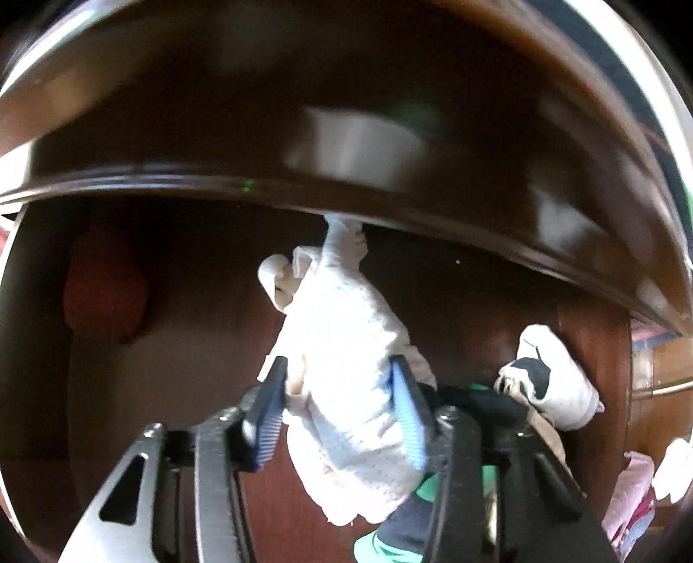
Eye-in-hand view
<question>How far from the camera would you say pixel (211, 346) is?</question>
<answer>15.6 cm</answer>
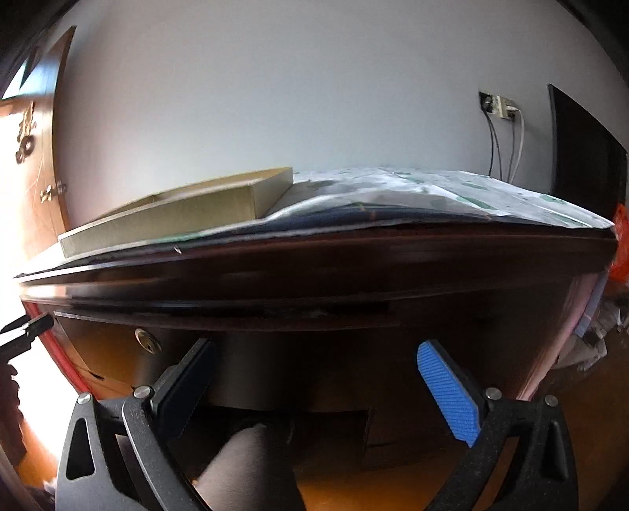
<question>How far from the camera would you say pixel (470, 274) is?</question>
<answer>14.9 cm</answer>
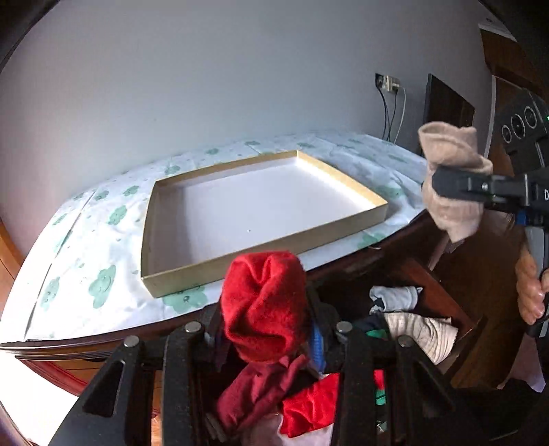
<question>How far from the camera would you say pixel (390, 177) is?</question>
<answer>37.2 cm</answer>
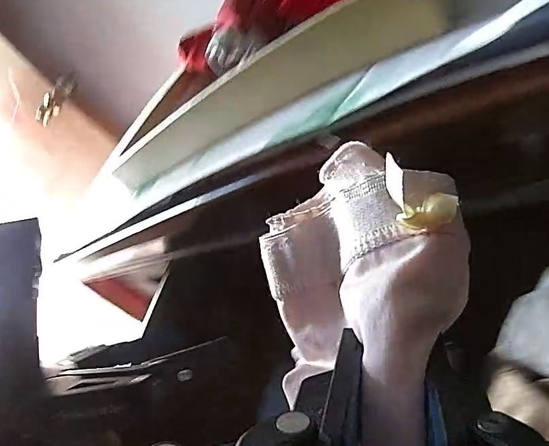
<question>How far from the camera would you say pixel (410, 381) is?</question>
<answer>9.2 cm</answer>
